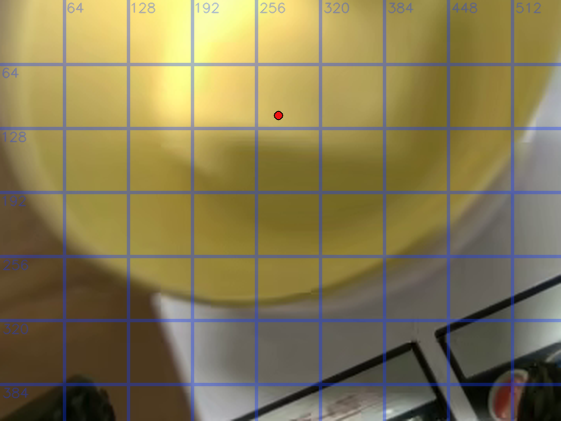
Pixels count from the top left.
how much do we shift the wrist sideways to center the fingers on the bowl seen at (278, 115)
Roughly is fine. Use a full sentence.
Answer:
The left/right displacement of the bowl seen at (278, 115) relative to the tool tip is 1 cm to the left.
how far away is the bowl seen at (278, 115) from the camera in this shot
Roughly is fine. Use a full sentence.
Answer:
From the lens, the bowl seen at (278, 115) is about 14 cm away.
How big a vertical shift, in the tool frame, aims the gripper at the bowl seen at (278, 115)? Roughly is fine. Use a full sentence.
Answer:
Aligning the fingers with the bowl seen at (278, 115), as seen in the wrist camera, takes a vertical move of 4 cm up.
